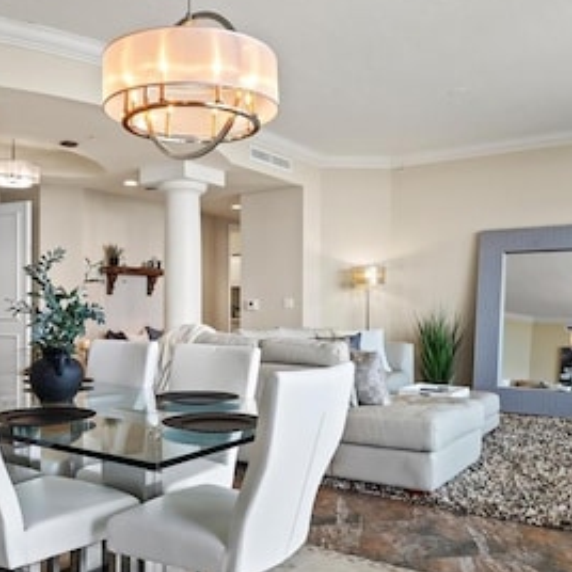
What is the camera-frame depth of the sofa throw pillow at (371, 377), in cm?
419.5
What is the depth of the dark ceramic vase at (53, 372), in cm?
276.8
